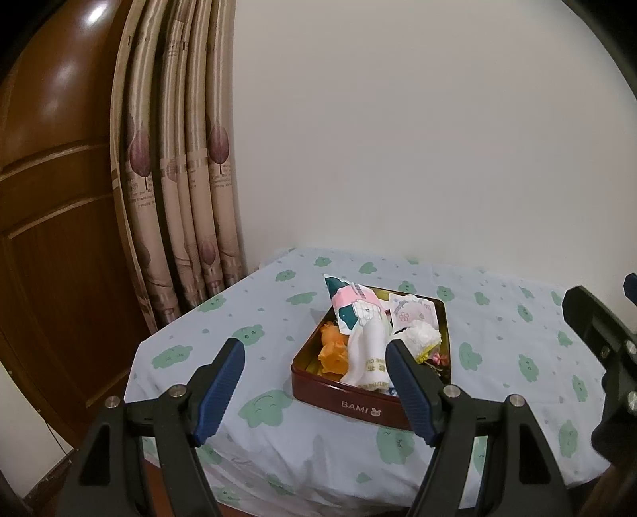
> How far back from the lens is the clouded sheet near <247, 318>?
403mm
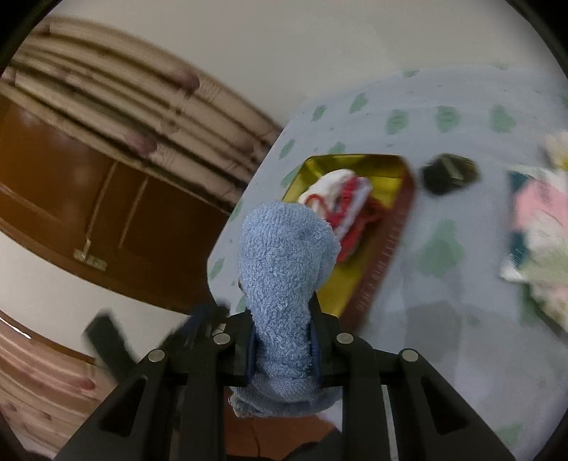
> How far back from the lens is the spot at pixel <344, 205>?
238mm
